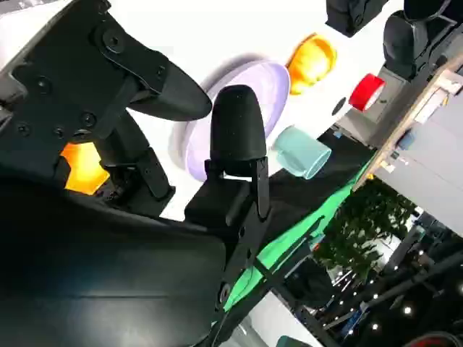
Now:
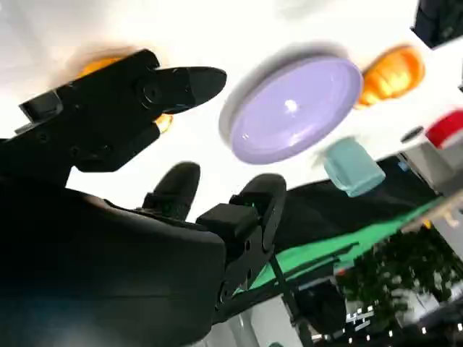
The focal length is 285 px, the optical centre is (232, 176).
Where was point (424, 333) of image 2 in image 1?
[396, 270]
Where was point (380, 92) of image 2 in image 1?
[306, 80]
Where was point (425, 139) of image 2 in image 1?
[349, 106]
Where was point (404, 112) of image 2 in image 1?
[328, 89]
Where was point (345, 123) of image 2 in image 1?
[284, 115]
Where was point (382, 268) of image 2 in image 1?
[347, 228]
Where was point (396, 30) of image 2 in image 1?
[302, 22]
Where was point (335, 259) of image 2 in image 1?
[308, 237]
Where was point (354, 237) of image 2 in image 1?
[319, 212]
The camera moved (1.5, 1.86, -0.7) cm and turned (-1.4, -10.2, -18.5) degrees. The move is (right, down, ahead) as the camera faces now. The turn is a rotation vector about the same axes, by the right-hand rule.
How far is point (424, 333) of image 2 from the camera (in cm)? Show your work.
Match in image 1: (396, 270)
Lens distortion: small
Corrected for the turn = (396, 270) rotated by (1.4, 10.2, 18.5) degrees = (425, 334)
Parallax in x = 425 - 424 = 1 px, too small to triangulate
Depth by eye ≈ 405.8 cm
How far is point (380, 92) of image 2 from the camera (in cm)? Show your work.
Match in image 1: (306, 80)
Lens distortion: small
Corrected for the turn = (306, 80) rotated by (1.4, 10.2, 18.5) degrees = (394, 104)
Parallax in x = 394 - 380 = 14 px
Pixels from centre = 394 - 232 = 162 px
Depth = (focal length · move right - pixels from centre · move ahead) / parallax = (285 · 1.5 - 162 · (-0.7)) / 14 = (427.5 - (-113.4)) / 14 = 540.9 / 14 = 38.6 cm
